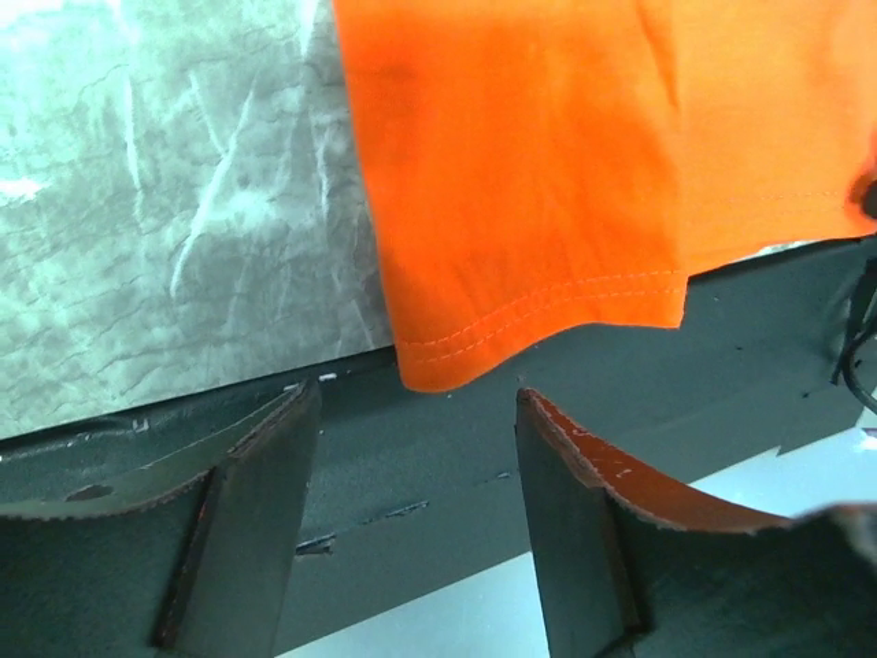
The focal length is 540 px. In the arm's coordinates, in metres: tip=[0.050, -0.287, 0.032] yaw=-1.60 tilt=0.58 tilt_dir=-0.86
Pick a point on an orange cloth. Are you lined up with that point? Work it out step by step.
Orange cloth: pixel (570, 156)
Where the gripper would land: (402, 379)
Error right in the picture ≈ 0.053 m
Error up in the picture ≈ 0.059 m
Picture right, in the arm's axes = (cos(yaw), sin(yaw)) = (cos(-1.60), sin(-1.60)) = (-0.029, -1.000)
Picture up, in the arm's axes = (-sin(yaw), cos(yaw)) = (1.000, -0.029)
Move = error right × picture right + error up × picture up = 0.053 × (-0.029, -1.000) + 0.059 × (1.000, -0.029) = (0.057, -0.055) m
Goal = tip + move = (0.050, -0.287) + (0.057, -0.055) = (0.107, -0.342) m
Length of the move = √(0.057² + (-0.055)²) = 0.079 m
Lined up (within 0.02 m)? 0.079 ≥ 0.02, so no
